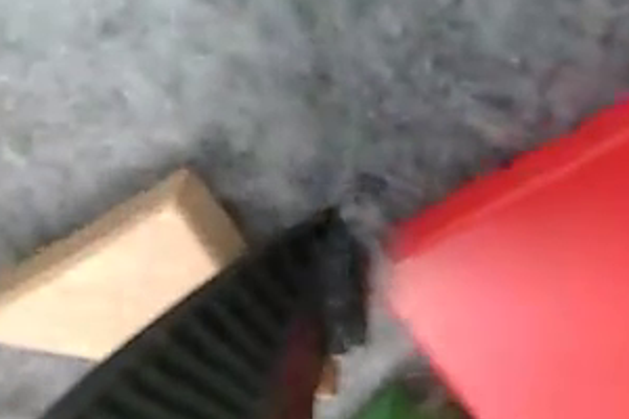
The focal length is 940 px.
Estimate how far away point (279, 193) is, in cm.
11.6
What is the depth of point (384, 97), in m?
0.11
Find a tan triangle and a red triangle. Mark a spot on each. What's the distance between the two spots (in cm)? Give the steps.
Tan triangle: at (89, 292), depth ~ 11.5 cm
Red triangle: at (602, 292), depth ~ 11.1 cm
Difference in the image plane ~ 6.1 cm
Depth difference = 11.5 - 11.1 = 0.4 cm
Total distance = sqrt(difference in the image plane**2 + depth difference**2) = sqrt(6.1**2 + 0.4**2) = 6.1 cm
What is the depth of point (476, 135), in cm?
11.1
